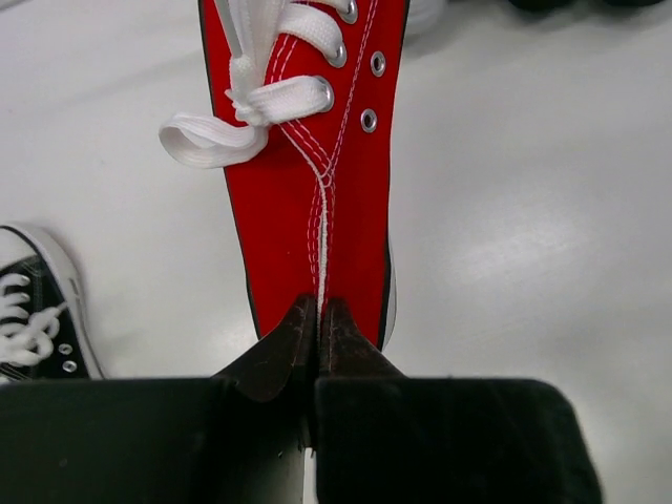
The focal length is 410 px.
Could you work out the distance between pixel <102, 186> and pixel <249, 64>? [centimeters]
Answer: 38.1 centimeters
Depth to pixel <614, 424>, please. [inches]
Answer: 12.6 inches
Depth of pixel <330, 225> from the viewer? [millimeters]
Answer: 138 millimeters
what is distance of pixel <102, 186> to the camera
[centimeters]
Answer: 42.9 centimeters
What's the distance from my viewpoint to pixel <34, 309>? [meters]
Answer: 0.367 meters
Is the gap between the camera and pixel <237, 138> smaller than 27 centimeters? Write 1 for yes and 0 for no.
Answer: 1
